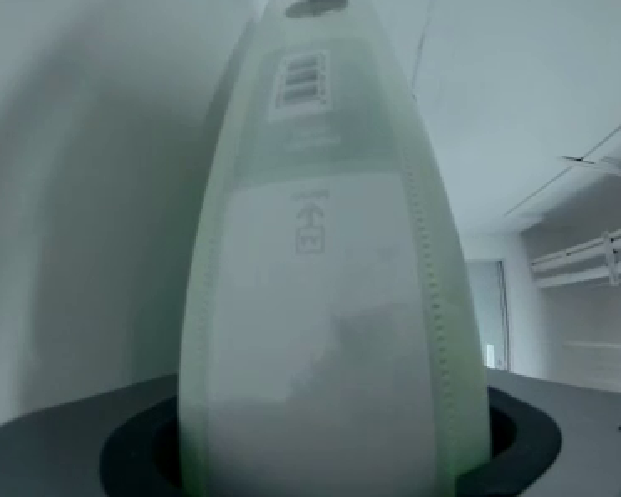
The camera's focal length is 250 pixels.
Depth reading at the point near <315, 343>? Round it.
around 8 centimeters

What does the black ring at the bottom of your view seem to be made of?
Probably plastic or rubber

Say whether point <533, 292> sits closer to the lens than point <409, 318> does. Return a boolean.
false

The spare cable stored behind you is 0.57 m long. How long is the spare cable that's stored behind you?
0.57 m

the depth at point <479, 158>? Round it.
around 105 centimeters

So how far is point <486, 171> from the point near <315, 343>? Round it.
around 151 centimeters

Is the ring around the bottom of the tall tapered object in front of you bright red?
No, that ring is black.

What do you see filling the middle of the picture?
It's a tall, pale object that narrows toward the top, with a faint arrow symbol on its front.

